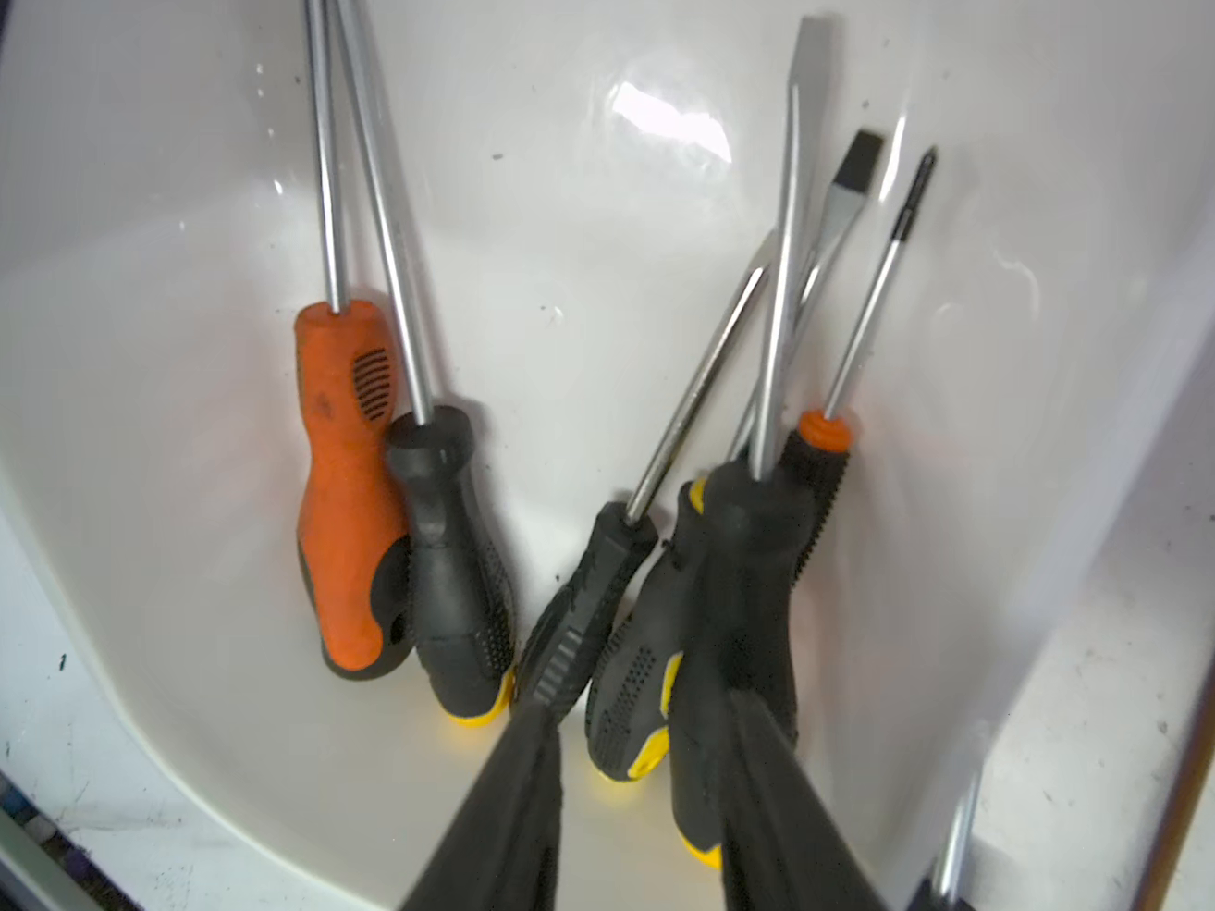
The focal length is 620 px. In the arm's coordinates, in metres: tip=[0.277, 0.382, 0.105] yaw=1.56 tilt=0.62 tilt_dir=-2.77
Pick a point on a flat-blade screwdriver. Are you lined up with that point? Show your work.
Flat-blade screwdriver: pixel (566, 643)
Where the gripper would land if it went straight down: (679, 668)
Gap right in the picture ≈ -0.031 m
Gap up in the picture ≈ -0.002 m
Picture right, in the arm's axes = (cos(yaw), sin(yaw)) = (cos(1.56), sin(1.56)) = (0.011, 1.000)
Picture up, in the arm's axes = (-sin(yaw), cos(yaw)) = (-1.000, 0.011)
Move = gap right × picture right + gap up × picture up = -0.031 × (0.011, 1.000) + (-0.002) × (-1.000, 0.011) = (0.002, -0.031) m
Target = tip + move = (0.277, 0.382) + (0.002, -0.031) = (0.279, 0.351) m
Distance to move = √(0.002² + (-0.031)²) = 0.031 m
Lined up (within 0.02 m)? 0.031 ≥ 0.02, so no
